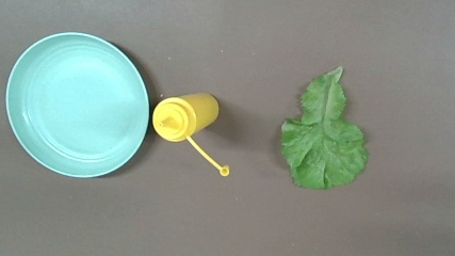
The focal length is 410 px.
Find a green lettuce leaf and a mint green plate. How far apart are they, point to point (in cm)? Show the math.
Green lettuce leaf: at (325, 153), depth ~ 57.5 cm
Mint green plate: at (76, 92), depth ~ 57.5 cm
Difference across the image ~ 35.9 cm
Depth difference = 57.5 - 57.5 = 0.0 cm
Straight-line distance = sqrt(difference across the image**2 + depth difference**2) = sqrt(35.9**2 + 0.0**2) = 35.9 cm
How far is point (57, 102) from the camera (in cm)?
57.8
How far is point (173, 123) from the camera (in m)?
0.429
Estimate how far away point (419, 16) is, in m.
0.551
